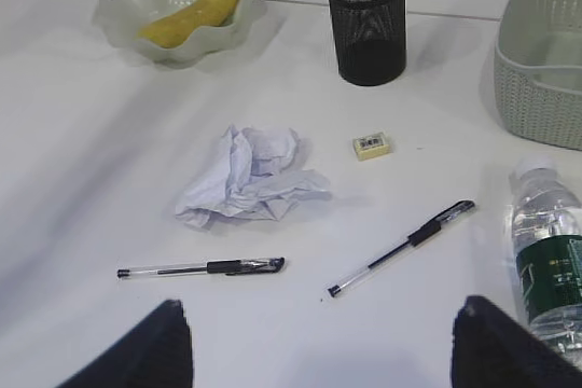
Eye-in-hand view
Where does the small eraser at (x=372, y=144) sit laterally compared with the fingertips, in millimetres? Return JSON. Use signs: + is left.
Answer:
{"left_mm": -60}
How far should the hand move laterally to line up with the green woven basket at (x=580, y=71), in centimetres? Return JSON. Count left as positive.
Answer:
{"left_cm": -21.1}
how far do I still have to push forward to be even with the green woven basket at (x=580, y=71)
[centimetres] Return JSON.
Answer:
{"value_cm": 31.7}
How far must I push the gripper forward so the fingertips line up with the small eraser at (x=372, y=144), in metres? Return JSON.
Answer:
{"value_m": 0.401}
